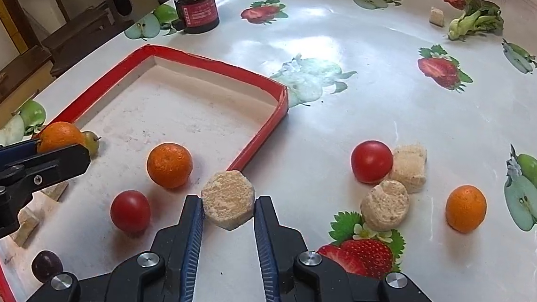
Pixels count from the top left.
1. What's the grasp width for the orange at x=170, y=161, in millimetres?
It's about 35 millimetres across.
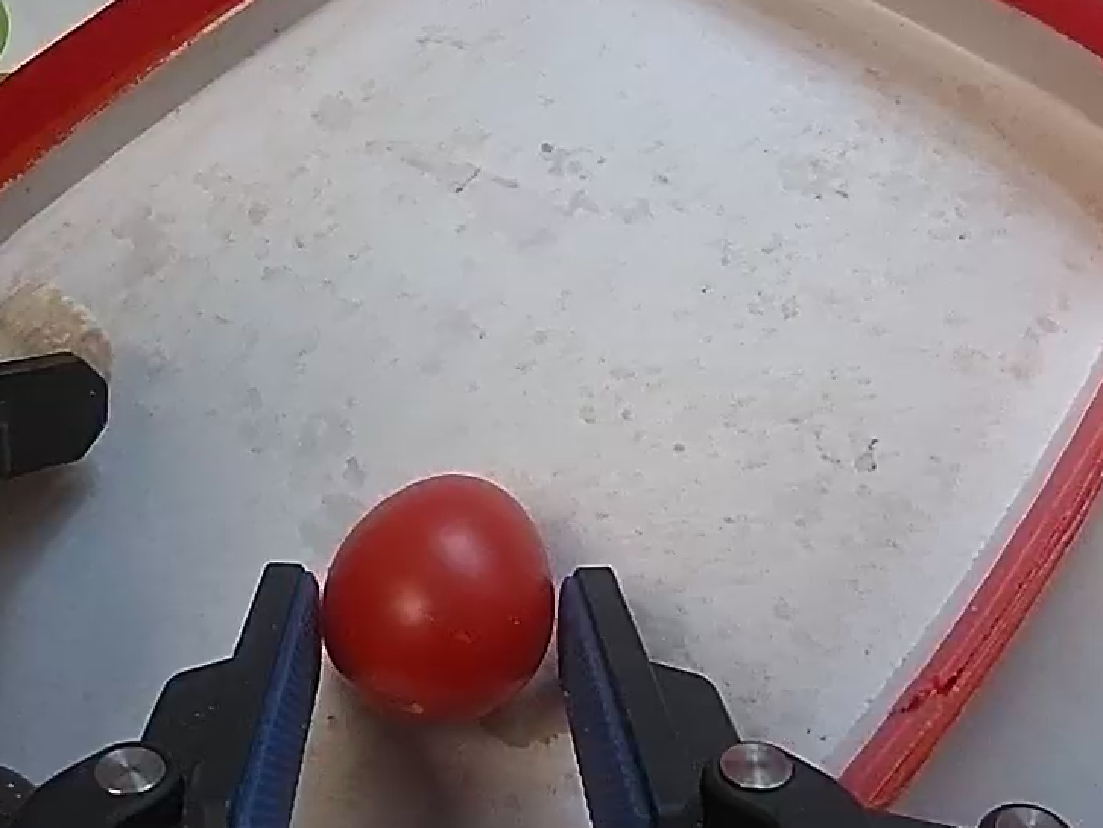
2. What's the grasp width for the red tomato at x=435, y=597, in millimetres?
It's about 29 millimetres across.
